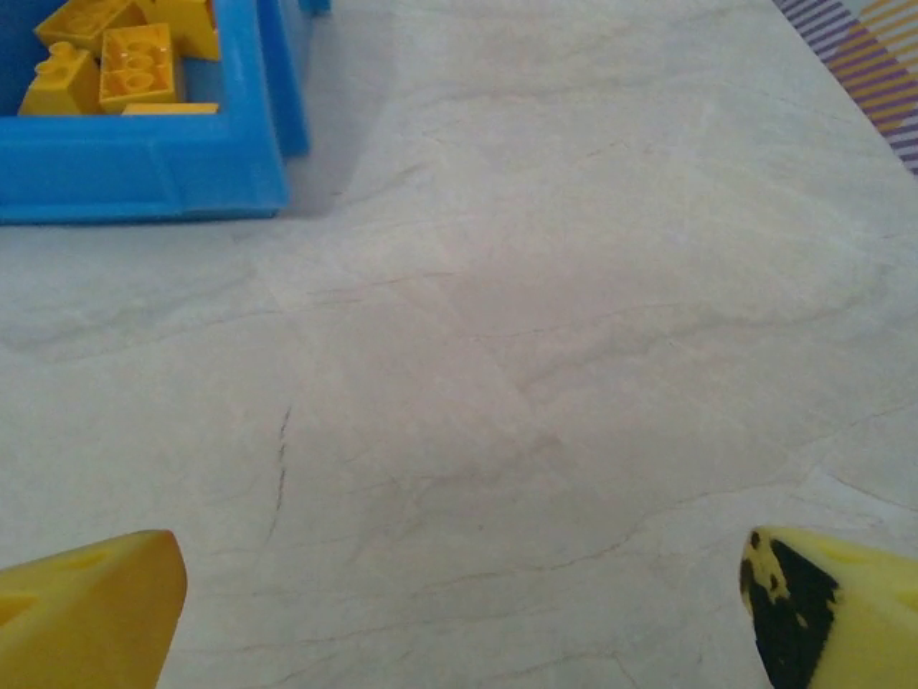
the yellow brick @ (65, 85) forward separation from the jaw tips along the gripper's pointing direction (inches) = 8.0
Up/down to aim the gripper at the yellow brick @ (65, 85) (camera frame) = up
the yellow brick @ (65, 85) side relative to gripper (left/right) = left
